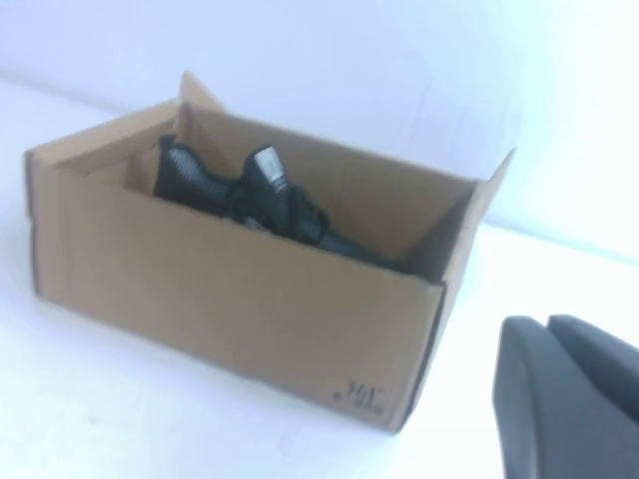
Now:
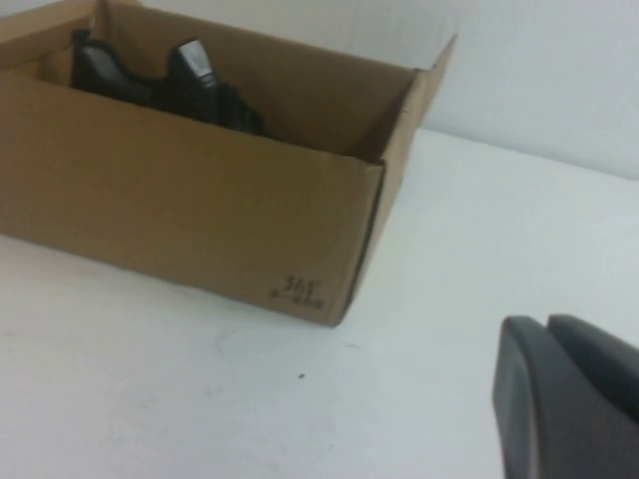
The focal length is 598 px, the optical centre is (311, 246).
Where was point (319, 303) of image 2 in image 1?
[380, 409]
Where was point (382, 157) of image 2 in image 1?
[444, 278]
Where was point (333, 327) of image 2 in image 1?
[394, 434]
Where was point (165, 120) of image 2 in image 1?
[245, 234]
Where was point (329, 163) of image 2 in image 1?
[396, 282]
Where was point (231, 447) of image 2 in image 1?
out of view
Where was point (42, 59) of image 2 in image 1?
[132, 160]
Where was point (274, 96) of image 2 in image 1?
[338, 195]
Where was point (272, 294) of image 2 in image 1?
[333, 396]
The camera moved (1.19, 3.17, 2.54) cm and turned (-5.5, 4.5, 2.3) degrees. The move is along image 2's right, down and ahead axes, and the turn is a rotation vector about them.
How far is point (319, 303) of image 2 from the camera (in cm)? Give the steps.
Match in image 1: (380, 409)
Lens distortion: small
With the camera's turn undone = (380, 409) rotated by (5.5, -4.5, -2.3) degrees = (337, 346)
Disparity in y = 346 − 303 = 43 px
Pixels from centre = 346 − 246 = 100 px
Depth = (focal length × move down − pixels from centre × move ahead) / disparity = (598 × 3.17 − 100 × 2.54) / 43 = (1895.66 − 254) / 43 = 1641.66 / 43 = 38.2 cm
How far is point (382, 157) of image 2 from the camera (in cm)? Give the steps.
Match in image 1: (444, 278)
Lens distortion: small
With the camera's turn undone = (444, 278) rotated by (5.5, -4.5, -2.3) degrees = (395, 216)
Disparity in y = 216 − 157 = 59 px
Pixels from centre = 216 − 246 = -30 px
Depth = (focal length × move down − pixels from centre × move ahead) / disparity = (598 × 3.17 − (-30) × 2.54) / 59 = (1895.66 − (-76.2)) / 59 = 1971.86 / 59 = 33.4 cm
